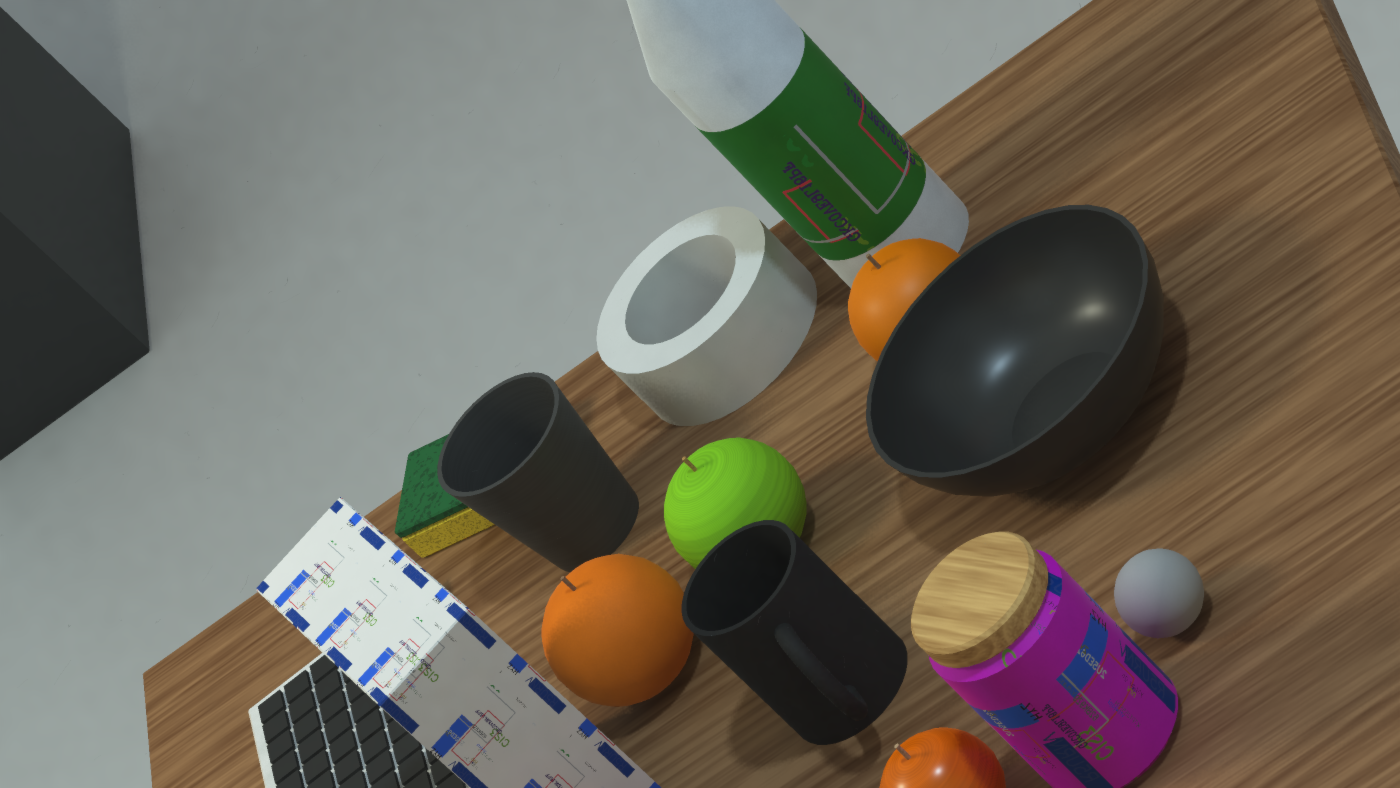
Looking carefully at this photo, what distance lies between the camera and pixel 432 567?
3083mm

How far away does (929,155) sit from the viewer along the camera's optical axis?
119.23 inches

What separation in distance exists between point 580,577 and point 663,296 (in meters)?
0.255

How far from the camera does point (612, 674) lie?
2.829 meters

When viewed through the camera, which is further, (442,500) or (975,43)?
(975,43)

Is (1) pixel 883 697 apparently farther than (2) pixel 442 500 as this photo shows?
No

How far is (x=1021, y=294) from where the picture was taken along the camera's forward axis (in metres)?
2.839

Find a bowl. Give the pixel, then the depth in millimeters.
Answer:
(1020, 355), 2838 millimeters

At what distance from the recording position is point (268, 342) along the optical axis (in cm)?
480.3

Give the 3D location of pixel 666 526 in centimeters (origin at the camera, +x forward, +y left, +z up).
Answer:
(286.6, 1.7, -6.9)

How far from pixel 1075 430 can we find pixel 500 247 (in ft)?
6.536

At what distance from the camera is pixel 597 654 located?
282.6cm

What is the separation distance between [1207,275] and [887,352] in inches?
6.65

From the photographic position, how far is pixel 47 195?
4933mm

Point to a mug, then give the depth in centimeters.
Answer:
[794, 632], 268.8 centimeters

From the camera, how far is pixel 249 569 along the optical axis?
458.5 cm

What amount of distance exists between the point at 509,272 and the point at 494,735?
6.466 ft

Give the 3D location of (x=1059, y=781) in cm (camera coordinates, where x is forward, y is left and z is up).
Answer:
(258.5, -16.9, -18.2)
